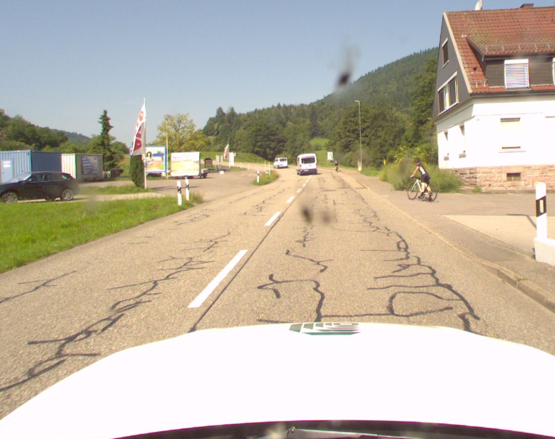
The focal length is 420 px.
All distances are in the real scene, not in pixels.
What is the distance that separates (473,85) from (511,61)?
214 centimetres

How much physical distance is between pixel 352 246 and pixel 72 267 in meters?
4.73

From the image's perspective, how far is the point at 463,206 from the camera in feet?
44.6

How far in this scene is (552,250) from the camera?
17.6 ft

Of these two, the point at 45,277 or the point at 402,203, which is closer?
the point at 45,277

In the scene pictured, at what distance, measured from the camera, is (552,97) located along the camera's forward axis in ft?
63.1

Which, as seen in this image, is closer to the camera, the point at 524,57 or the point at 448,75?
the point at 524,57

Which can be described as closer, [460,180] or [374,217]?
[374,217]

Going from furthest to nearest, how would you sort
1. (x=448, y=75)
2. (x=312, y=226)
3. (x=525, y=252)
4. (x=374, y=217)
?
(x=448, y=75) > (x=374, y=217) > (x=312, y=226) > (x=525, y=252)

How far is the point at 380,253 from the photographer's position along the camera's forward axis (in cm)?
705

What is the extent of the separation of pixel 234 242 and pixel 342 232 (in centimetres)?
231

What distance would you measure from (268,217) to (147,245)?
3679 mm

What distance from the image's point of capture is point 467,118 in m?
21.3

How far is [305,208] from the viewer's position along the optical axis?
13.8m

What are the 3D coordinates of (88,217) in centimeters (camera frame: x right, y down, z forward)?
(-624, -16, 1510)

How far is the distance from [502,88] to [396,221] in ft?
44.7

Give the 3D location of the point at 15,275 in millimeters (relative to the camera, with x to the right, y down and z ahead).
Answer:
(-4015, 809, 7211)

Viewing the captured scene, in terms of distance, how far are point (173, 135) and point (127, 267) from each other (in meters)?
69.9

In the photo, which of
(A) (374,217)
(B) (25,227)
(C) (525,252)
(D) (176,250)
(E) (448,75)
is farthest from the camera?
(E) (448,75)

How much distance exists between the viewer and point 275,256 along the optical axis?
23.4ft

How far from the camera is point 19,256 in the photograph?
8.44 metres

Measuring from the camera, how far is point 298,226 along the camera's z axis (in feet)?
33.0

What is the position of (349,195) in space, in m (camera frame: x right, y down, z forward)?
(3.20, -1.03, 18.06)
